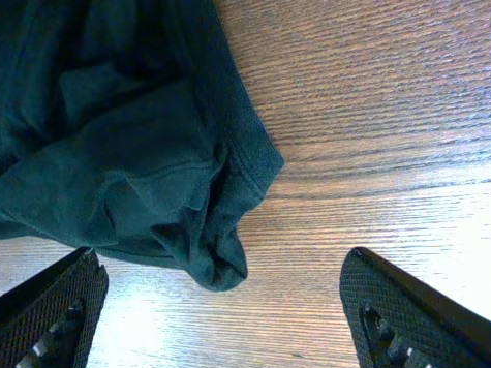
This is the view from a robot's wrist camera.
1. you're the gripper. is the T-shirt located at column 81, row 139 less than 10cm from your fingertips? Write 1 for yes and 0 for no.
0
